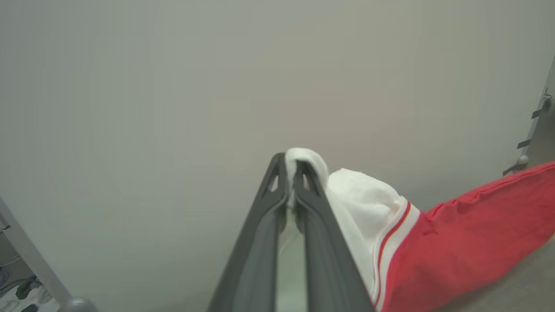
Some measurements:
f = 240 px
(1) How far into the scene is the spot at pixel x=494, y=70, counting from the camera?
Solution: about 0.506 m
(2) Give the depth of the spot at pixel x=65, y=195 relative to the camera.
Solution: about 0.364 m
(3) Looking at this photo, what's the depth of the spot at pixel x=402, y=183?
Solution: about 0.552 m
